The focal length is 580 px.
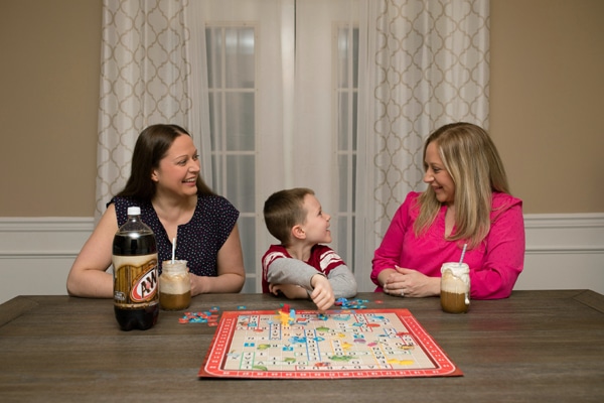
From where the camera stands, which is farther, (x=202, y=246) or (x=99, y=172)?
(x=99, y=172)

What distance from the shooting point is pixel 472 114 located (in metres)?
3.19

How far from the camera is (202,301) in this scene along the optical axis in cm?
167

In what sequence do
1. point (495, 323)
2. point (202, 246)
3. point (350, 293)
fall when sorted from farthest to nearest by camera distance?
point (202, 246)
point (350, 293)
point (495, 323)

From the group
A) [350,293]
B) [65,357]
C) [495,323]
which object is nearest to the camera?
[65,357]

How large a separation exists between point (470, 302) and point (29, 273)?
2.62 metres

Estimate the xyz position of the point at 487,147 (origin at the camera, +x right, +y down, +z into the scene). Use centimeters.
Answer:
(65, -19, 204)

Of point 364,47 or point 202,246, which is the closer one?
point 202,246

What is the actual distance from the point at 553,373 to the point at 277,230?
101 cm

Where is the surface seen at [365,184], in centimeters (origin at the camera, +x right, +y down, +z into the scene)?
(35, -9, 322)

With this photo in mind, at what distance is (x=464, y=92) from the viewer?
10.5ft

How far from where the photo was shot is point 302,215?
6.13 ft

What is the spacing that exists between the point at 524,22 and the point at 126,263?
280 centimetres

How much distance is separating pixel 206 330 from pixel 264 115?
2.00m

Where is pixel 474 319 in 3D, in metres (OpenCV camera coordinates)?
(0.44, 0.30, 1.48)

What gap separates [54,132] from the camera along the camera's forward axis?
10.6 feet

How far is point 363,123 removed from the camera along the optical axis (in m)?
3.20

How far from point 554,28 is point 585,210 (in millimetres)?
1052

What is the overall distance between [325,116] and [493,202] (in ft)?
4.62

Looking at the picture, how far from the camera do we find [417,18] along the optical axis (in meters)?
3.17

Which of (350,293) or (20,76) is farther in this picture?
(20,76)

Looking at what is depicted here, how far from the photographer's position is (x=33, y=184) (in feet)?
10.7

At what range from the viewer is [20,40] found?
10.5 ft
